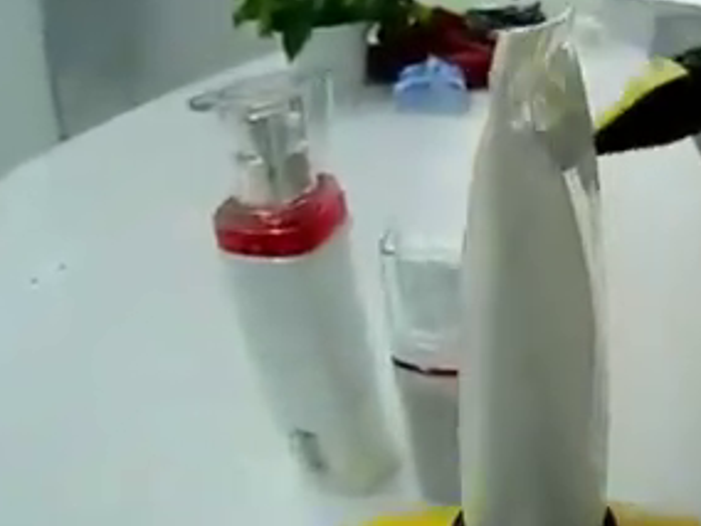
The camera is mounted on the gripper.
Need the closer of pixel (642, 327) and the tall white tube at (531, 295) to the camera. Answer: The tall white tube at (531, 295).
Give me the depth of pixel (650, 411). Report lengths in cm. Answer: About 21.9 centimetres.
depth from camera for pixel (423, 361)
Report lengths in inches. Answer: About 6.2 inches.
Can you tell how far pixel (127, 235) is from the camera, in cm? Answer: About 49.5 centimetres.
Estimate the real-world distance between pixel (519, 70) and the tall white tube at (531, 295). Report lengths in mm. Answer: About 32 millimetres.
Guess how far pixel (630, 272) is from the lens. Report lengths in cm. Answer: About 32.5 centimetres.
